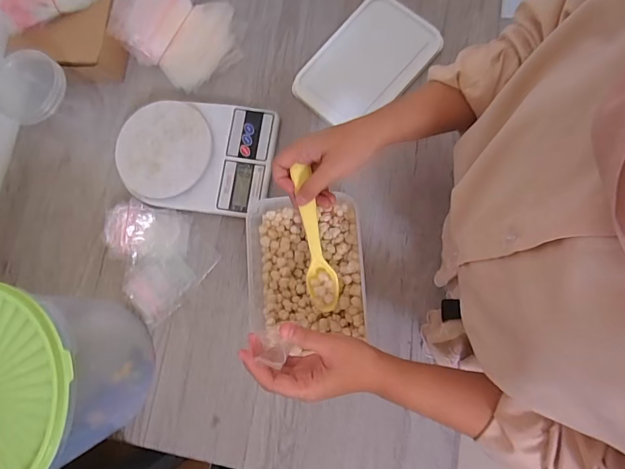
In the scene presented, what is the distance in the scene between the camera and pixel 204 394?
0.515 m

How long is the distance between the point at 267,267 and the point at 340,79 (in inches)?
10.62

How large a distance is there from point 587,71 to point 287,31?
44.1 centimetres

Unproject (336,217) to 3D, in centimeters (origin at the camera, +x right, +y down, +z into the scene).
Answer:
(2.7, -1.9, 46.6)

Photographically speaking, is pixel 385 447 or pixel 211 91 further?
pixel 211 91

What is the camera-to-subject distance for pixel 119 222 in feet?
1.772

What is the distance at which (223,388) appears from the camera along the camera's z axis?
20.27 inches

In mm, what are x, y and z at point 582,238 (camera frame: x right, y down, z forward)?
(148, 2, 221)

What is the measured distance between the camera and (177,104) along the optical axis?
549 mm

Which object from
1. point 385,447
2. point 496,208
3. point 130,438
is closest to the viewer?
point 496,208

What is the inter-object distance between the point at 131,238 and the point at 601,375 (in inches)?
20.54

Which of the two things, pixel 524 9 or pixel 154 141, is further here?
pixel 154 141

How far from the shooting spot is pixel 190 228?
0.551m

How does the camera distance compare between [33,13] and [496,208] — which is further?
[33,13]

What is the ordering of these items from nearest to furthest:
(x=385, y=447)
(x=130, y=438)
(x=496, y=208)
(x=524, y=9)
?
(x=496, y=208), (x=524, y=9), (x=385, y=447), (x=130, y=438)

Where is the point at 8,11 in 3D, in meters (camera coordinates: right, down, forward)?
(-0.418, -0.306, 0.553)

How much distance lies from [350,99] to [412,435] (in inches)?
16.60

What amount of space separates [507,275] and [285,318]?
0.262 m

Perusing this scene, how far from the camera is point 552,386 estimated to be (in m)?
0.248

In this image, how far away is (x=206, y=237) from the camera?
0.549m

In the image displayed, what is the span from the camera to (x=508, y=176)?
28.5cm

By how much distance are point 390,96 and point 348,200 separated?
186mm

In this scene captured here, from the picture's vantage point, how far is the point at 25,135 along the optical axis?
593 millimetres
